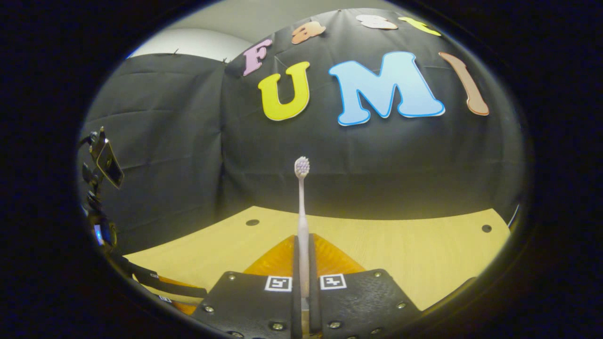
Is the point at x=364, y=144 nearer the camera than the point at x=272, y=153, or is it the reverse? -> The point at x=364, y=144 is closer.
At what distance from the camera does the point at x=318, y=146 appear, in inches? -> Estimated at 21.4 in.
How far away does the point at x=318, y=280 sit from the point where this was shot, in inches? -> It's roughly 2.6 in from the lens.
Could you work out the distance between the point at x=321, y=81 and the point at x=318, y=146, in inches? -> I get 12.2 in.
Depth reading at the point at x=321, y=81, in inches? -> I'd say 19.4 in.
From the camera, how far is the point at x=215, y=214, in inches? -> Its depth is about 36.1 in.
